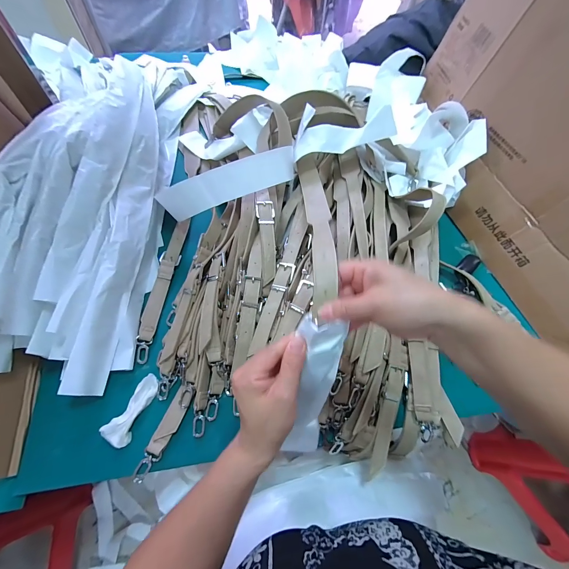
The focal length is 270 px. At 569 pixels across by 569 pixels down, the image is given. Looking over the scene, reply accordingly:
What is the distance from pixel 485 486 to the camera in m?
1.032

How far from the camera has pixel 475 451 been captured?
1.070 m

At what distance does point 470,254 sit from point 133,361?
678 millimetres

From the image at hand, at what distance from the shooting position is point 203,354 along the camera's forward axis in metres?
0.413

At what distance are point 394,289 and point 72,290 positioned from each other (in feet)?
1.457

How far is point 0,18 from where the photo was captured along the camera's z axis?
1.293 feet

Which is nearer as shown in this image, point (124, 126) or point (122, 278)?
point (122, 278)

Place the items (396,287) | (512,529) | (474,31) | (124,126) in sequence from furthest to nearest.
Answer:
(512,529)
(474,31)
(124,126)
(396,287)

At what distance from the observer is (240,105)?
0.612 m

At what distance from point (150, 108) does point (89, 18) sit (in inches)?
73.09

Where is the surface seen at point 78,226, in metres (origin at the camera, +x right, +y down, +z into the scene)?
(-0.331, -0.094, 0.438)

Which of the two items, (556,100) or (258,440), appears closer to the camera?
(258,440)

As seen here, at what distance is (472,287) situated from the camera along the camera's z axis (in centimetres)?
52.3

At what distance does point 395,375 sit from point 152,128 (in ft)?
2.189

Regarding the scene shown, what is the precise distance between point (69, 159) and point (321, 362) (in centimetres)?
50.0

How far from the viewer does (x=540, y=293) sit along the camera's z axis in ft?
1.637

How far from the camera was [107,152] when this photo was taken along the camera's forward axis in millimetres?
480

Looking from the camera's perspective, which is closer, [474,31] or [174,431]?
[174,431]

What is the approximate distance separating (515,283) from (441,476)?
933 millimetres

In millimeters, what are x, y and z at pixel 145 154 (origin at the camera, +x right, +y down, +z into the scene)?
(-280, -262, 548)

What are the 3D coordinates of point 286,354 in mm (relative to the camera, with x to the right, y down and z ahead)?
(2, 66, 255)

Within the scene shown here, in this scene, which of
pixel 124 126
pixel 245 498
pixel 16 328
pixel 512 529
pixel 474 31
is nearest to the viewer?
pixel 245 498

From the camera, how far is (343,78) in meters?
0.804
